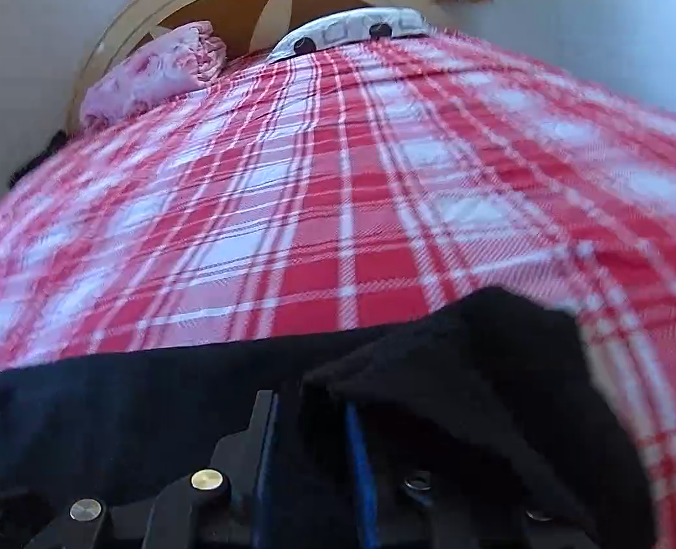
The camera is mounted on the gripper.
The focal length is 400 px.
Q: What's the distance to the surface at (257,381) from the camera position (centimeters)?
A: About 15.6 cm
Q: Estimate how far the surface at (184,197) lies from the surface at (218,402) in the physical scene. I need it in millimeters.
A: About 346 mm
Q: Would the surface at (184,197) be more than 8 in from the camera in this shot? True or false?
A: True
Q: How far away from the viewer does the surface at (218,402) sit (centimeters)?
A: About 15.4 cm
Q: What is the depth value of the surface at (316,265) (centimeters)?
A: About 23.6 cm
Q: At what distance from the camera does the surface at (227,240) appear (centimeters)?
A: About 30.5 cm
